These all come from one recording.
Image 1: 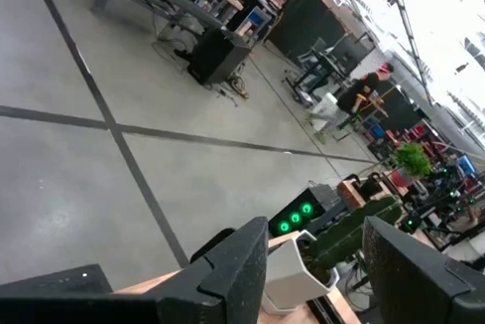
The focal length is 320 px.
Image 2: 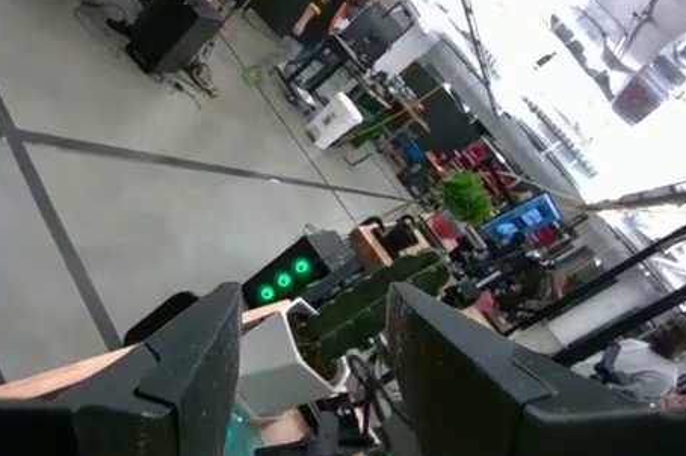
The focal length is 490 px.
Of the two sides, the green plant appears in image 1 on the right.
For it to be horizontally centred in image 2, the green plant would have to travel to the left.
